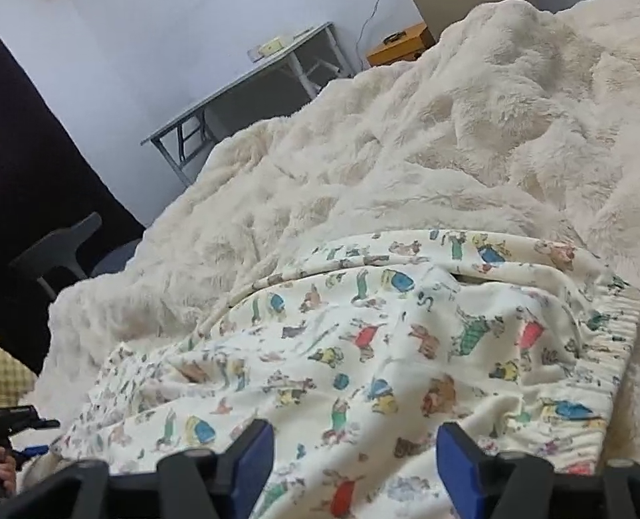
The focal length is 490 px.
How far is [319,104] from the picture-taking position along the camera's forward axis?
119.8cm

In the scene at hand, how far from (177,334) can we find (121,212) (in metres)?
1.784

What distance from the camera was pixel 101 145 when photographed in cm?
243.1

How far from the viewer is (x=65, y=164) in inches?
84.68

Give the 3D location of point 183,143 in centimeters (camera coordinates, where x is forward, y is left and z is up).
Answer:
(243.1, 69.6, 59.9)

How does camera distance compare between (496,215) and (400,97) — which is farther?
(400,97)

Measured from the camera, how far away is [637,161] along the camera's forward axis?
1.119ft

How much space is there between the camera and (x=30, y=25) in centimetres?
221.0

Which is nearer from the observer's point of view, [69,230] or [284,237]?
[284,237]

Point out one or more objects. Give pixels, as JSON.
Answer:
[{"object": "pants", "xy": [369, 361]}]

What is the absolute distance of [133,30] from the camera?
7.928 ft

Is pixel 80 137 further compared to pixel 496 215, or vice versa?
pixel 80 137

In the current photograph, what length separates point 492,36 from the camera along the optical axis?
55.6 cm

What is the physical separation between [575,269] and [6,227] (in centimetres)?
209.5

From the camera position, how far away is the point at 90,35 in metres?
2.512

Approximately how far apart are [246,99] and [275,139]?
97.3 cm

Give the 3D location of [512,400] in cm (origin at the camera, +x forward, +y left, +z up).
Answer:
(20.3, -8.5, -6.1)

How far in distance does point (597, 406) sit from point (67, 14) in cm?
314.8
